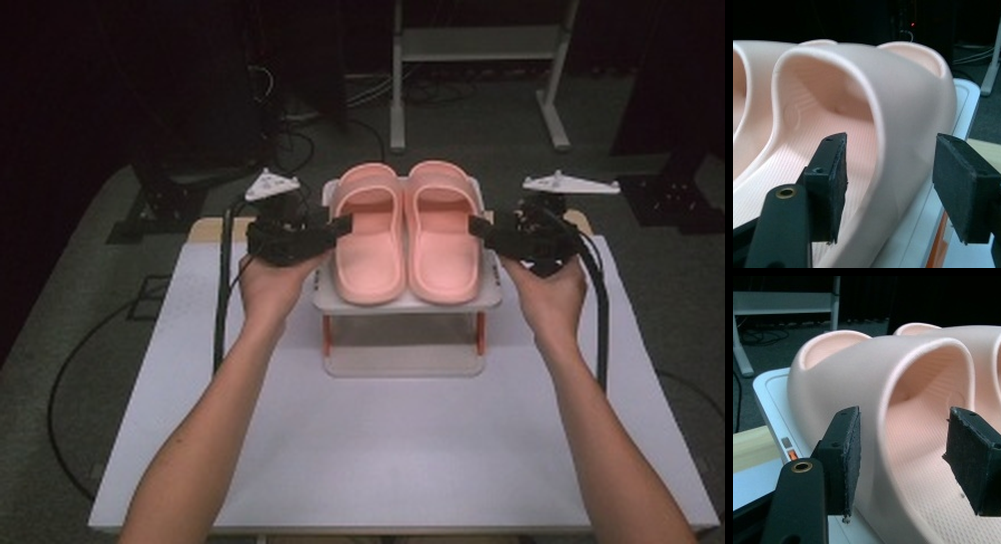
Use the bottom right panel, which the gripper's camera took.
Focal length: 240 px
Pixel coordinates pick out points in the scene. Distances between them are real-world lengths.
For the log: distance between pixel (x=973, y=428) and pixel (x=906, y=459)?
0.06 metres
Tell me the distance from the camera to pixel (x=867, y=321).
2.57 metres
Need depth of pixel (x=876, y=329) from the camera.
2.49 metres
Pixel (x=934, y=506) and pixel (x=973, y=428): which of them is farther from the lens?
Pixel (x=934, y=506)
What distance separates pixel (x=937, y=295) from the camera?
1.41 metres
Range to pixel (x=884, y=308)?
2.57 metres
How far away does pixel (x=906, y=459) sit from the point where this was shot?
0.14 metres
